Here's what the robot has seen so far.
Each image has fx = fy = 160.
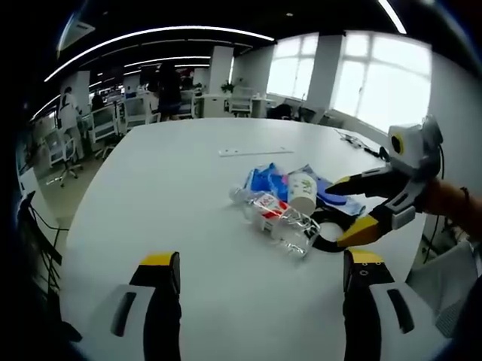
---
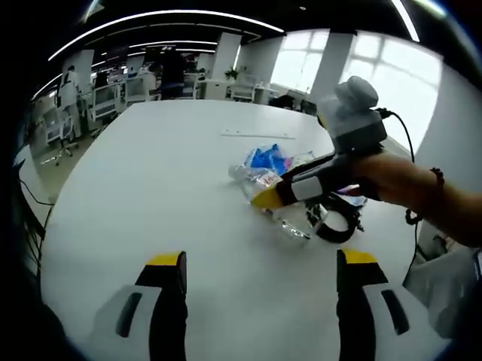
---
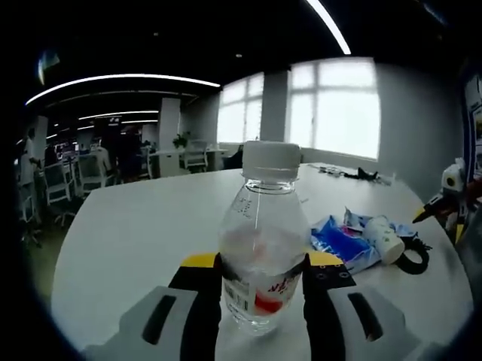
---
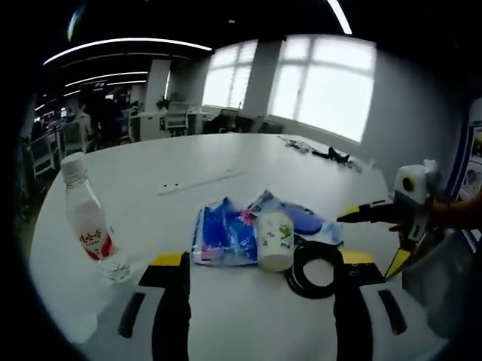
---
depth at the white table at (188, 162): 54.3 cm
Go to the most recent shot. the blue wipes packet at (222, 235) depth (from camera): 24.2 cm
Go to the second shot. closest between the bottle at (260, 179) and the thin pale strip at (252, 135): The bottle
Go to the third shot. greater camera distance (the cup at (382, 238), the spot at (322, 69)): The spot at (322, 69)
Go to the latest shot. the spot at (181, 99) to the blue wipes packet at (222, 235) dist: 599.3 cm
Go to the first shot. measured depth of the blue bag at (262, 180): 37.2 cm
